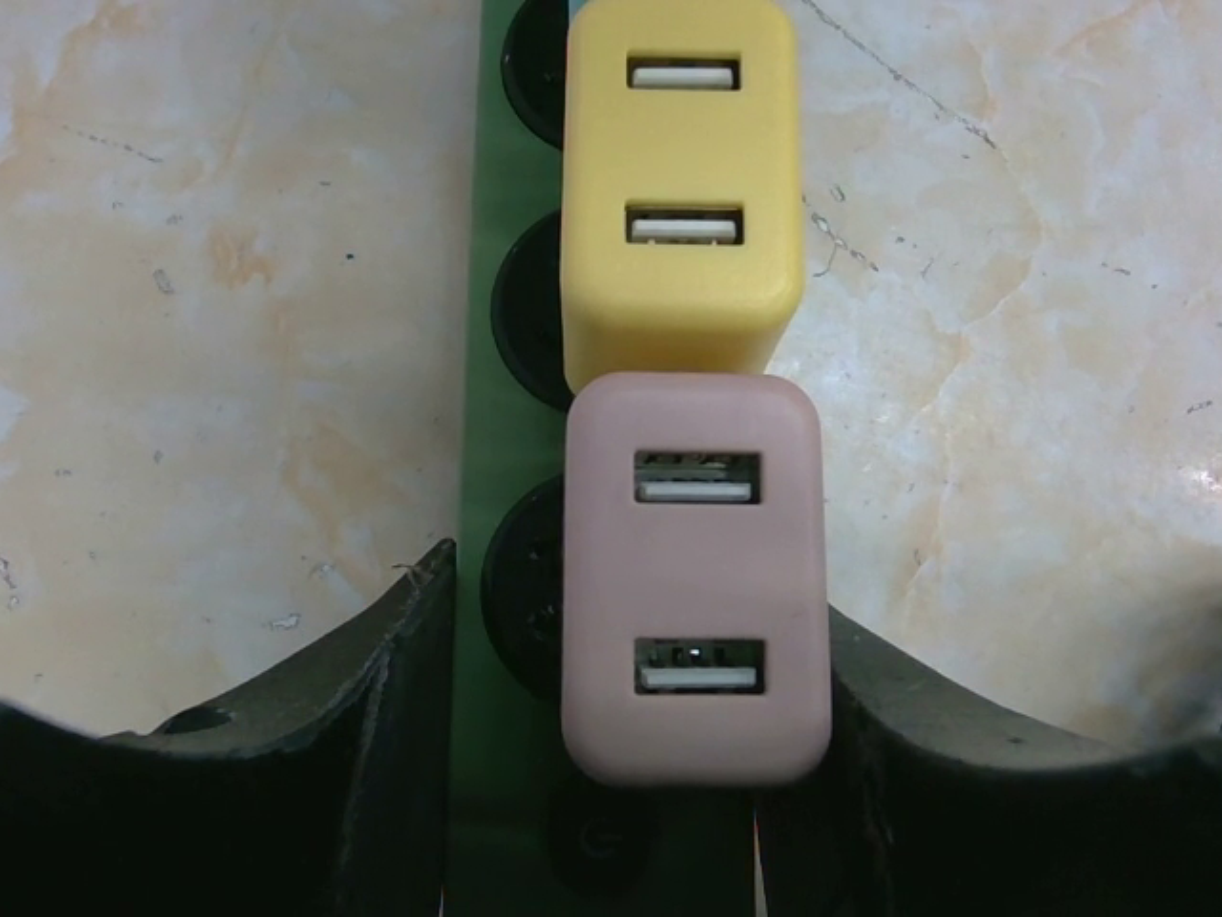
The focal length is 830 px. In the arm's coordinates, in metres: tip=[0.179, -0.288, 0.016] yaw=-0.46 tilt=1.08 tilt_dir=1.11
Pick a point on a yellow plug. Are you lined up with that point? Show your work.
Yellow plug: at (684, 258)
Where the gripper would land, going straight down: (605, 565)
Offset right in the picture ≈ 0.008 m
Offset up in the picture ≈ 0.025 m
Picture right, in the arm's axes = (cos(yaw), sin(yaw)) = (cos(-0.46), sin(-0.46)) = (0.896, -0.444)
Picture up, in the arm's axes = (-sin(yaw), cos(yaw)) = (0.444, 0.896)
Move = offset right * picture right + offset up * picture up = 0.008 * (0.896, -0.444) + 0.025 * (0.444, 0.896) = (0.018, 0.019) m
New position = tip + move = (0.179, -0.288) + (0.018, 0.019) = (0.197, -0.269) m
Distance to move = sqrt(0.018^2 + 0.019^2) = 0.026 m
Lined up (within 0.02 m)? 0.026 >= 0.02, so no
